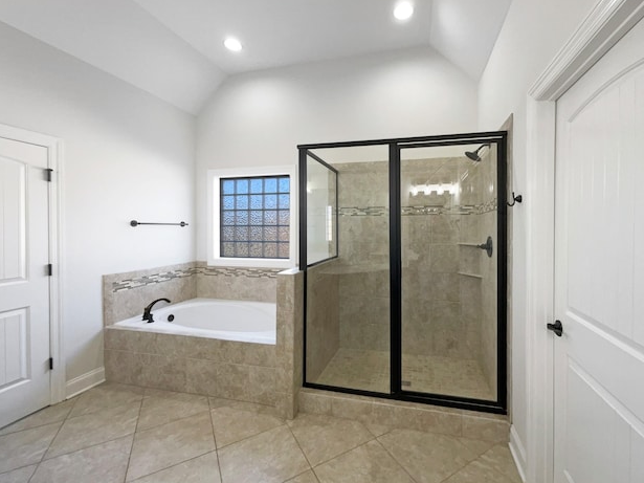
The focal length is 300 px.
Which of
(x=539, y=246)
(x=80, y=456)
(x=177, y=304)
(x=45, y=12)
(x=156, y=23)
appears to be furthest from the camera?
(x=177, y=304)

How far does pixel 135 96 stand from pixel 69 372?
2488 millimetres

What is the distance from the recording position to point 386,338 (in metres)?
2.54

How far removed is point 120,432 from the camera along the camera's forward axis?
1977 millimetres

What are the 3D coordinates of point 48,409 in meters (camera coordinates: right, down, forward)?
(-1.99, 1.22, 2.24)

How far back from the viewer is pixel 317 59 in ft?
10.5

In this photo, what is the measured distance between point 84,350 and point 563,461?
3.25 m

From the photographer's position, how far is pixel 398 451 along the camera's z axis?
1.79 meters

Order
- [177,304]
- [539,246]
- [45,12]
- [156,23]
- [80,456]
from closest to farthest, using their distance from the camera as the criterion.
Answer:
[539,246], [80,456], [45,12], [156,23], [177,304]

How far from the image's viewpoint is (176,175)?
3.42m

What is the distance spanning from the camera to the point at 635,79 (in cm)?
88

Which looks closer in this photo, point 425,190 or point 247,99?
point 425,190

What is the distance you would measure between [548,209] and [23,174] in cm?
324

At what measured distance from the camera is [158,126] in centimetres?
318

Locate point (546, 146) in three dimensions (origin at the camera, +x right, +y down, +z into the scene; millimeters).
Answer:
(1042, -444, 1393)

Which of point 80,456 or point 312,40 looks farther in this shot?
point 312,40

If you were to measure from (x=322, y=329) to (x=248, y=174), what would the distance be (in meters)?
1.96

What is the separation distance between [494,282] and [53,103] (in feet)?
11.4

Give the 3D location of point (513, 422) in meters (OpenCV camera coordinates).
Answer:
(1.13, 1.07, 1.78)

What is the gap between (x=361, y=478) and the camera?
1.59m

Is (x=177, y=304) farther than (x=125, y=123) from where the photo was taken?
Yes

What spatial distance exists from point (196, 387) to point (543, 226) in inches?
102

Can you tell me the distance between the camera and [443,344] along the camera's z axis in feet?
8.50
